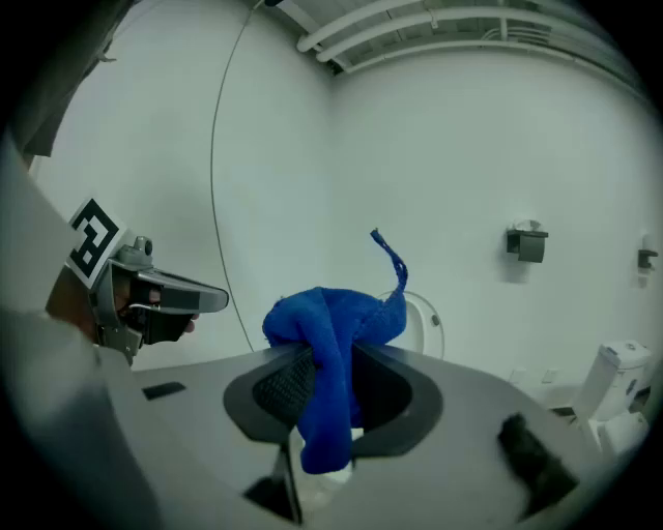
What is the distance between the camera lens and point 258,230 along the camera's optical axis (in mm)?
708

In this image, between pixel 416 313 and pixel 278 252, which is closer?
pixel 416 313

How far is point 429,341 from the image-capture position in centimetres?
48.3

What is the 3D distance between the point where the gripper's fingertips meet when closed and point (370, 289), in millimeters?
868

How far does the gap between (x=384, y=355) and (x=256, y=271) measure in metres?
0.753

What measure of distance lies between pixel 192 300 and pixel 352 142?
124.4cm

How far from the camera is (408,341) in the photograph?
536 mm

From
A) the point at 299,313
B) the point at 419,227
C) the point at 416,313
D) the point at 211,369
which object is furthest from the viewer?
the point at 419,227

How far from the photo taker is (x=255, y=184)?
0.674m

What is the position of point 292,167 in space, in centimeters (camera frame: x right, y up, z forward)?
(-23.4, 56.7, 81.6)

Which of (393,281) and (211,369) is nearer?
(211,369)

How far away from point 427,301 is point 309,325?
56.5cm

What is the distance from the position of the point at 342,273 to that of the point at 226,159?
0.922 metres

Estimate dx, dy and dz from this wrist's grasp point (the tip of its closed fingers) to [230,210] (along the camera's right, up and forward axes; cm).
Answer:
(-44.8, 29.1, 50.0)

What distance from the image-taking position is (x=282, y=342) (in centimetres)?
9.6

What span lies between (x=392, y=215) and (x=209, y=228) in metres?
0.904

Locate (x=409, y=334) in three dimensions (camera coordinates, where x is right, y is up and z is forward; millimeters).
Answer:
(297, -274, 538)

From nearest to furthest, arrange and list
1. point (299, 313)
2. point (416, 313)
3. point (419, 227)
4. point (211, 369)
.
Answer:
1. point (211, 369)
2. point (299, 313)
3. point (416, 313)
4. point (419, 227)

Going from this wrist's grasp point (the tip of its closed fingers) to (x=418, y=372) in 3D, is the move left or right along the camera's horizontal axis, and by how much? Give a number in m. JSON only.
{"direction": "right", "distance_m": 0.044}

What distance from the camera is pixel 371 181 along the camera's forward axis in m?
0.886

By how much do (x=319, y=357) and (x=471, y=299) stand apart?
855mm

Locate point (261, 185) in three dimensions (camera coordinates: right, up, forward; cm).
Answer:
(-35.7, 39.3, 69.9)

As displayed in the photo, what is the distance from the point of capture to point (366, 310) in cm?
10.4

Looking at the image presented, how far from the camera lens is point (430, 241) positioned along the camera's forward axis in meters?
0.716

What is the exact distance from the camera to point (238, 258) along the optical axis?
64.9 cm

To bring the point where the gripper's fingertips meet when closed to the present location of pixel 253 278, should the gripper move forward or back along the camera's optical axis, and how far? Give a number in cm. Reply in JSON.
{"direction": "forward", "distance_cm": 59.6}
